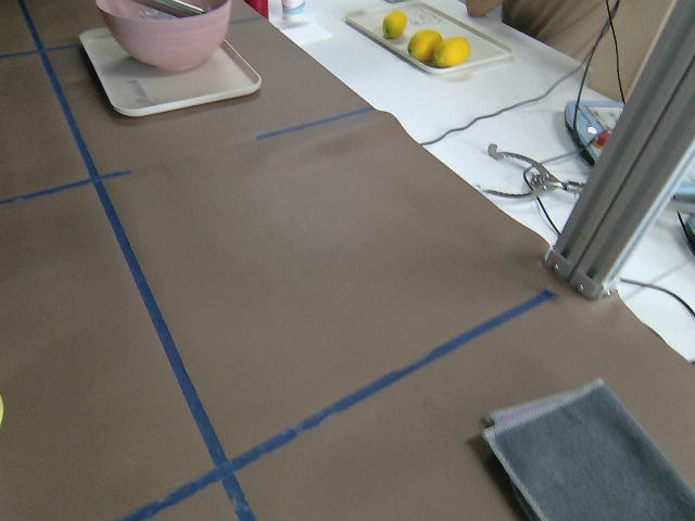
Q: I wonder if point (505, 346) is further away from the camera than point (136, 154).
A: No.
Q: For this image, determine the depth of point (573, 176). Roughly is fine.
A: 33 inches.
Q: Not the pixel distance, the real one: how far is point (147, 132) from point (136, 154)? Roughly is fine.
A: 2 inches.
Q: Need to know the nearer one: point (147, 132) or point (86, 238).
A: Point (86, 238).
